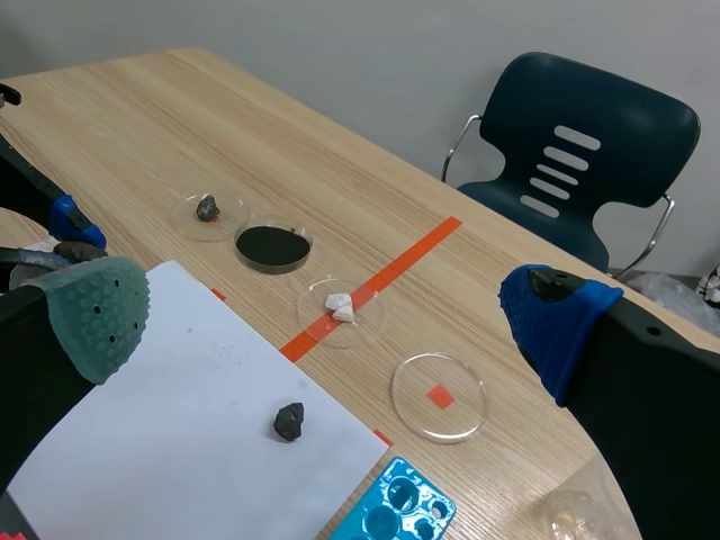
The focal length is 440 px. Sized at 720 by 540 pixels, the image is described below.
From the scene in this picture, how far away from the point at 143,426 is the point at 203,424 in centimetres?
4.5

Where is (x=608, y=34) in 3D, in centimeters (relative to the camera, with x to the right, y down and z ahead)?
(64.6, -62.7, 116.5)

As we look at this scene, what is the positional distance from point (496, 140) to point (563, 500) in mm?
976

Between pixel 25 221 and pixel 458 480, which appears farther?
pixel 25 221

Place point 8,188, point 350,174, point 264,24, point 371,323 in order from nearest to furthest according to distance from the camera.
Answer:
point 8,188
point 371,323
point 350,174
point 264,24

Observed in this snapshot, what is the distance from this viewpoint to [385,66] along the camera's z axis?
1.300 m

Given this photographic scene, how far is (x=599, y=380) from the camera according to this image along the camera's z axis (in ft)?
0.280

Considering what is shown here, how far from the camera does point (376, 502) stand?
269mm

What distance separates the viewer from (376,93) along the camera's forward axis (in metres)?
1.362

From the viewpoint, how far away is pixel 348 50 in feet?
4.139

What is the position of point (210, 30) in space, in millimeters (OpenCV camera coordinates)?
(-413, -626, 1151)

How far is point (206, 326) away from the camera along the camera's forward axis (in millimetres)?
424

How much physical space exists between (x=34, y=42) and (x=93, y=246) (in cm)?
117.5

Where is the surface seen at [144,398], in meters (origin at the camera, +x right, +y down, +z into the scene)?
(-0.186, 0.109, 0.364)

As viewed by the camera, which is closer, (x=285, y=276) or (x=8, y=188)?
(x=8, y=188)

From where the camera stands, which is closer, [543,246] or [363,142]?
[543,246]

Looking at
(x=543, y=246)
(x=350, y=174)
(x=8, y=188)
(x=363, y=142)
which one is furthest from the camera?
(x=363, y=142)

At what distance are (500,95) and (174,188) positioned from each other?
856 millimetres

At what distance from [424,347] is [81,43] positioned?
1.181 metres

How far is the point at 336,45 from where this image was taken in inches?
49.18

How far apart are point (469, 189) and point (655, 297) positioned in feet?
3.066

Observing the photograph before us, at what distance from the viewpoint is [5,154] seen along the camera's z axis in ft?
0.698

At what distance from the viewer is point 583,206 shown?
115.6 cm
